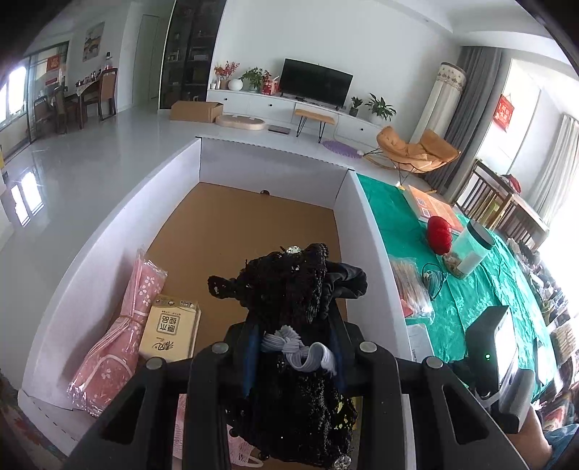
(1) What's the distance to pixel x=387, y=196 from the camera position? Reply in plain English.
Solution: Pixel x=387, y=196 lies at roughly 57.9 centimetres from the camera.
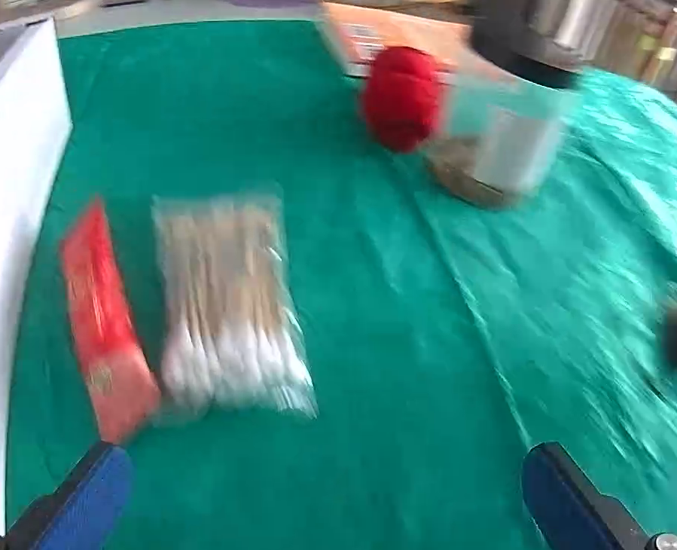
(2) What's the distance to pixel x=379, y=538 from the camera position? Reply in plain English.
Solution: Pixel x=379, y=538 lies at roughly 16.3 centimetres from the camera.
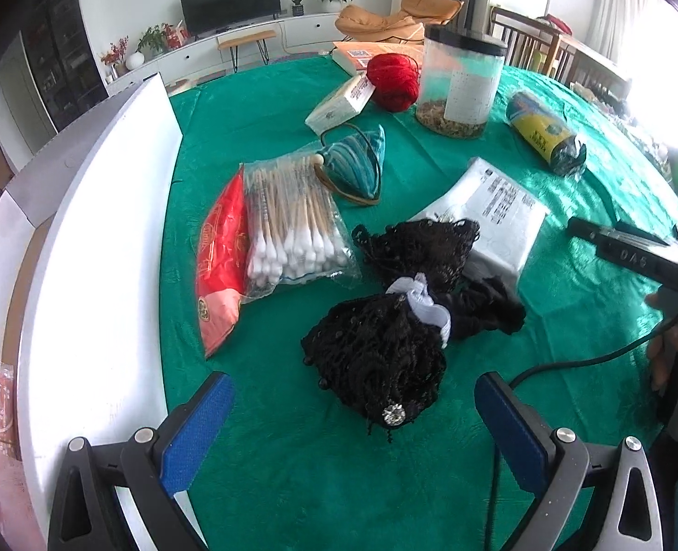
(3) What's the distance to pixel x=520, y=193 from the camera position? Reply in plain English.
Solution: Pixel x=520, y=193 lies at roughly 19.1 centimetres from the camera.
